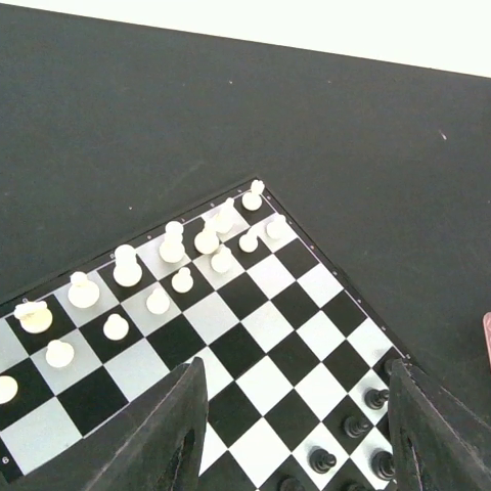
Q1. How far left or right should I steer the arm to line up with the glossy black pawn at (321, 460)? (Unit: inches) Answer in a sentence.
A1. The lateral shift required before the jaws line up with the glossy black pawn at (321, 460) is 0.6 in right.

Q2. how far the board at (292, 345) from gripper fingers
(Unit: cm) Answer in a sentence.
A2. The gap from the gripper tips to the board at (292, 345) is around 22.5 cm.

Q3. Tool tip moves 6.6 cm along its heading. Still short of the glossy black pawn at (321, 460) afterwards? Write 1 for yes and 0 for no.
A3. 1

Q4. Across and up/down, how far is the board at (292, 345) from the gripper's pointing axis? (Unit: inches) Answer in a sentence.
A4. The alignment correction needed for the board at (292, 345) in gripper coordinates is 0.3 in left and 5.3 in down.

